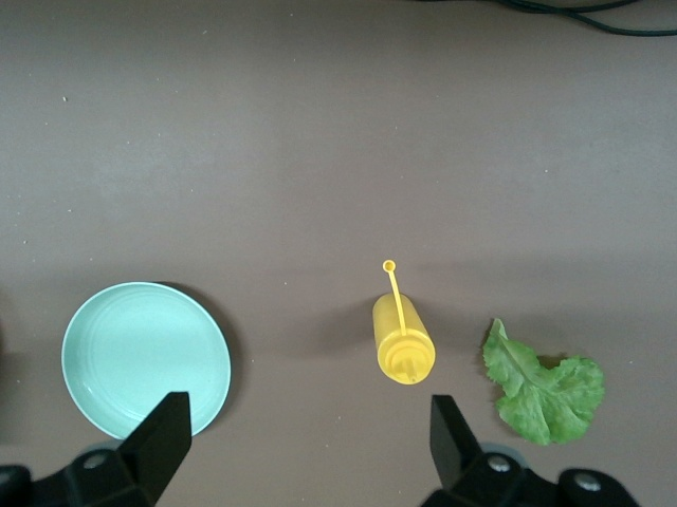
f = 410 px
(1) Looking at this photo, what's the depth of the surface at (394, 469)?
Solution: The surface at (394, 469) has a depth from the camera of 19.6 inches.
(2) Tell me the distance from the viewpoint to the surface at (101, 354).
Solution: In camera coordinates, the surface at (101, 354) has a depth of 19.1 inches.
(3) What is the direct line distance between the surface at (519, 225) and the surface at (28, 216)?
Solution: The straight-line distance between the surface at (519, 225) and the surface at (28, 216) is 22.4 inches.
(4) Guess how far the surface at (519, 225) is from the lens.
Solution: The surface at (519, 225) appears at a camera distance of 17.9 inches.
